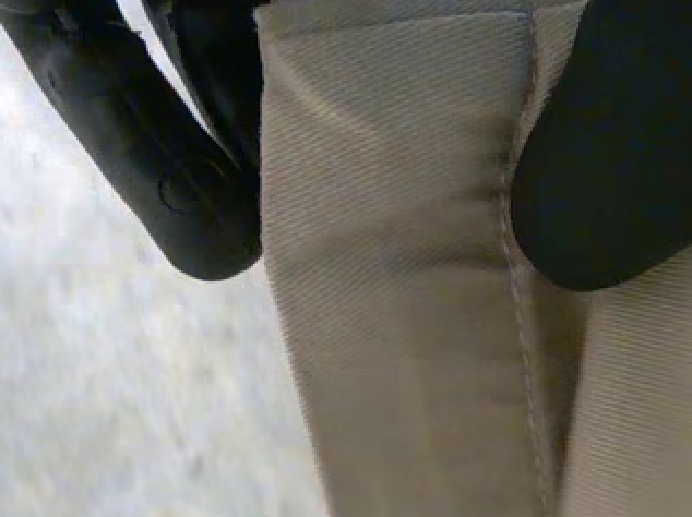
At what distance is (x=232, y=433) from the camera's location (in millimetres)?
577

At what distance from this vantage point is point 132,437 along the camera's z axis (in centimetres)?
56.9

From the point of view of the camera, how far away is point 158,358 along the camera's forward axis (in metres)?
0.588

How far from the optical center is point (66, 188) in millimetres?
620

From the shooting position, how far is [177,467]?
56.6 cm

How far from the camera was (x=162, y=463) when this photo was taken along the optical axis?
56.6cm

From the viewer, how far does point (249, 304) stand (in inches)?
23.98

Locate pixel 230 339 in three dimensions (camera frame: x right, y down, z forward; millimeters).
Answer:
(-78, 56, 598)

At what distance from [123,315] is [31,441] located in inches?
3.90

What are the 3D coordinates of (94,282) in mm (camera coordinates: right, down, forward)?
(-170, 17, 601)

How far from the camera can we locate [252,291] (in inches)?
24.13

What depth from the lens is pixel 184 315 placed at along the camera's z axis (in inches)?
23.65

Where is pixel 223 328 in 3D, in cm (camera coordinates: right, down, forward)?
(-8.3, 4.9, 60.0)
